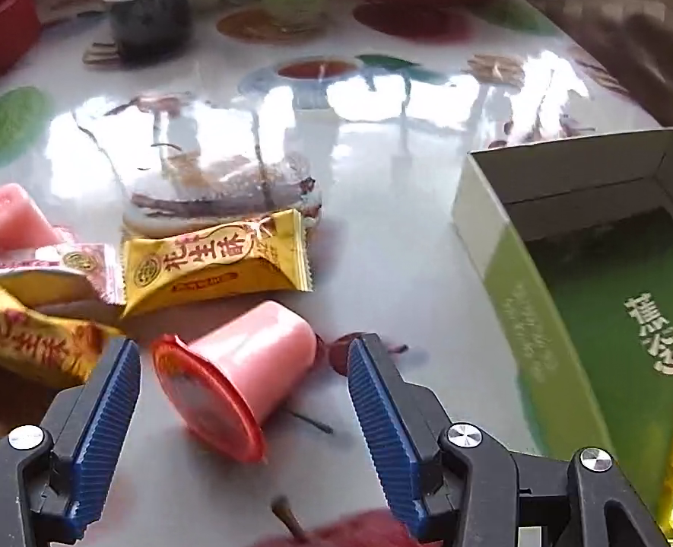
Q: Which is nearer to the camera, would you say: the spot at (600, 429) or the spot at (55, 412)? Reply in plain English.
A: The nearer one is the spot at (55, 412).
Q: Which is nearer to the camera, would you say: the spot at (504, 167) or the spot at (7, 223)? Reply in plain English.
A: The nearer one is the spot at (7, 223).
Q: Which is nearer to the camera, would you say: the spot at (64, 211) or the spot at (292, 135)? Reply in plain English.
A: The nearer one is the spot at (64, 211).
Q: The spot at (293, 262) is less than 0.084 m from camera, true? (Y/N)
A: N
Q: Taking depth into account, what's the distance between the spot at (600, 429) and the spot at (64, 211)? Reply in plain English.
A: The distance is about 0.247 m.
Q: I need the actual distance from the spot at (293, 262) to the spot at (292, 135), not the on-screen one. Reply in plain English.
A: Around 0.098 m, point to point.
